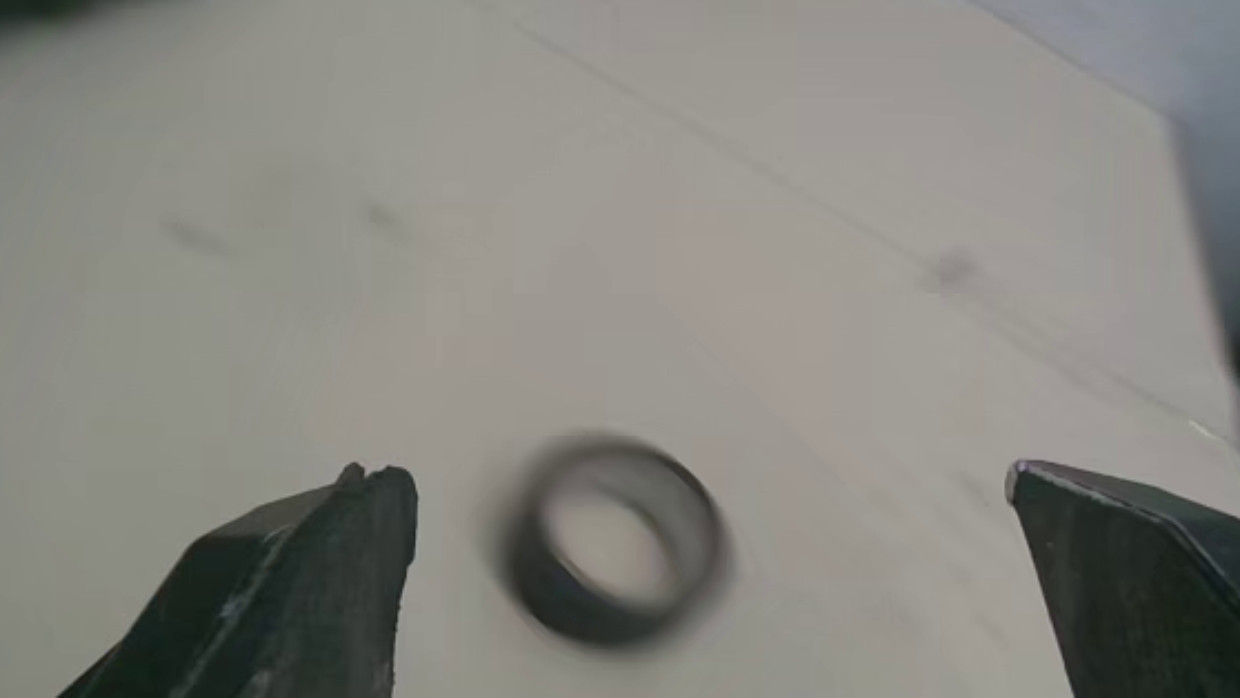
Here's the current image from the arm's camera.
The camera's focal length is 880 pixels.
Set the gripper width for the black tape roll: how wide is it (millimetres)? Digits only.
50
